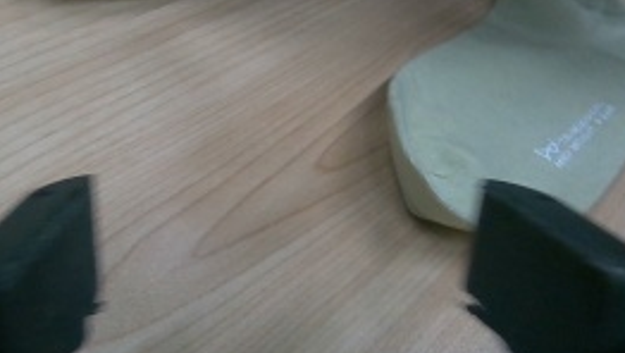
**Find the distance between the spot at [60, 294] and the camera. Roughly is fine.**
3 inches.

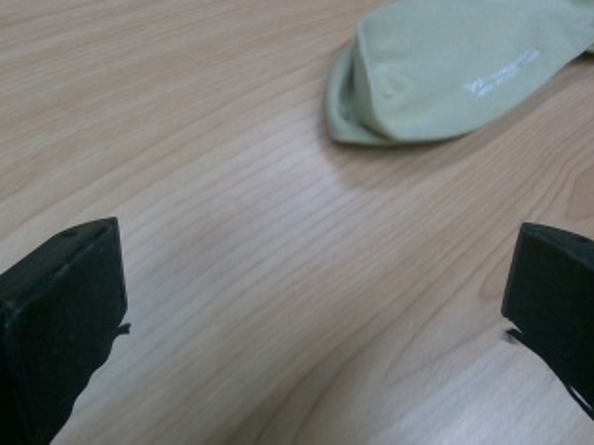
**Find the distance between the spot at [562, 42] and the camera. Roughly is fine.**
8 inches.

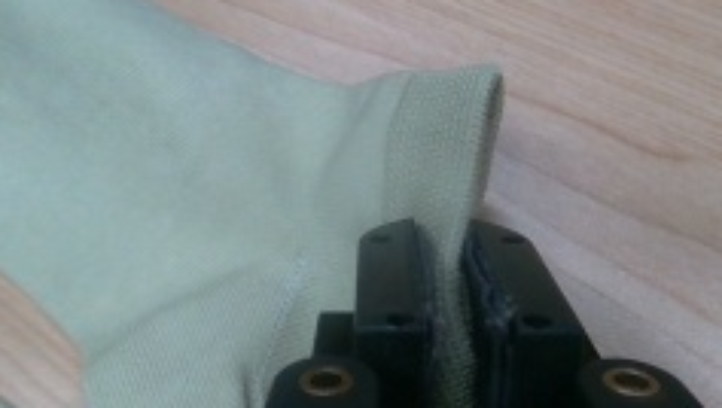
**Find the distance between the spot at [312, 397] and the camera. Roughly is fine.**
3 inches.

